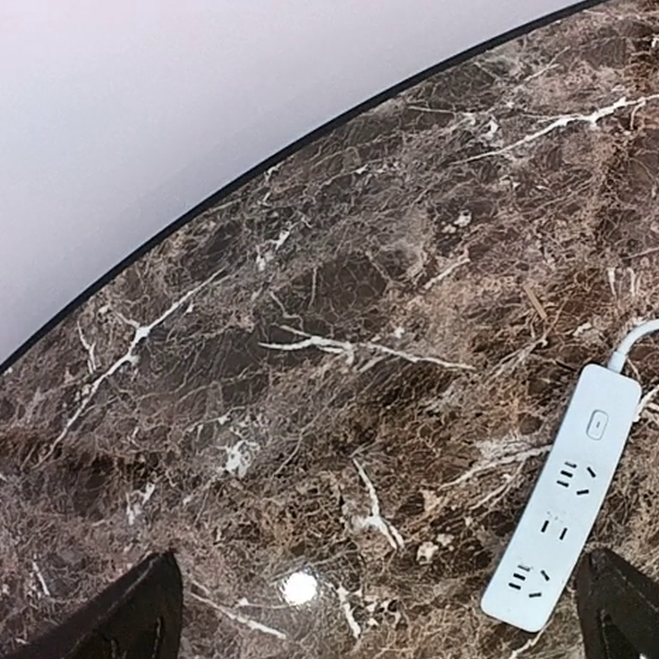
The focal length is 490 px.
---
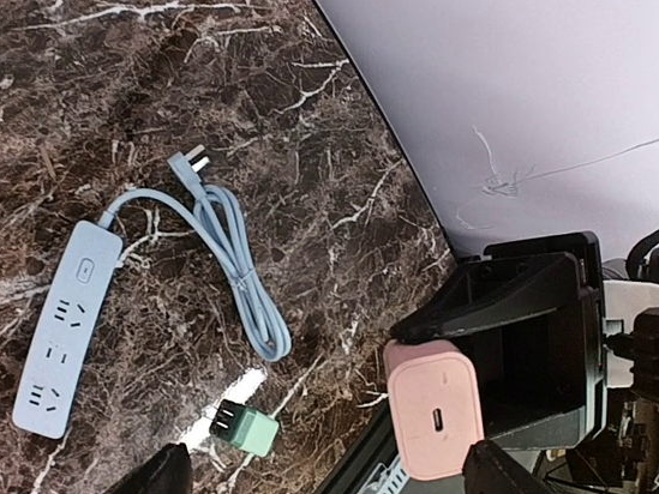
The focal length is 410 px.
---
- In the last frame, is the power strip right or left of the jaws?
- Left
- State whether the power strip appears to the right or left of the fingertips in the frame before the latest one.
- Right
